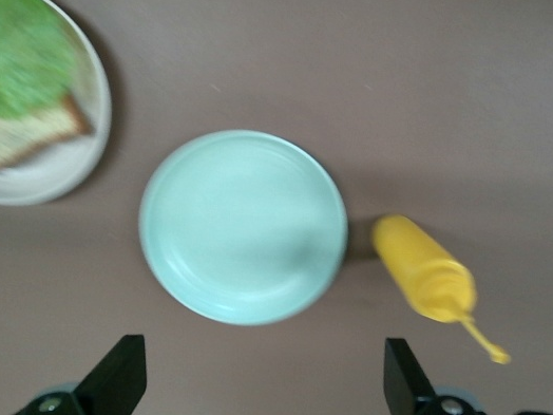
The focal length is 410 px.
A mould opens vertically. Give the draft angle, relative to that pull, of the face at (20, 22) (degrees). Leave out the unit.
79
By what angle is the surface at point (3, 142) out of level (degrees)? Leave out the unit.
4
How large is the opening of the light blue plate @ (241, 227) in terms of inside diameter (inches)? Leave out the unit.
7.5
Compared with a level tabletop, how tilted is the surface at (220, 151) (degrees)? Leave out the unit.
20
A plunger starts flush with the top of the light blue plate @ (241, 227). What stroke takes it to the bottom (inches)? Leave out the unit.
0.7
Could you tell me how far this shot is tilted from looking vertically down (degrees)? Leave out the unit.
14
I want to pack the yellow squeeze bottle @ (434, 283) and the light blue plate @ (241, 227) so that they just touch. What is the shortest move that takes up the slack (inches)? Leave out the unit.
1.0
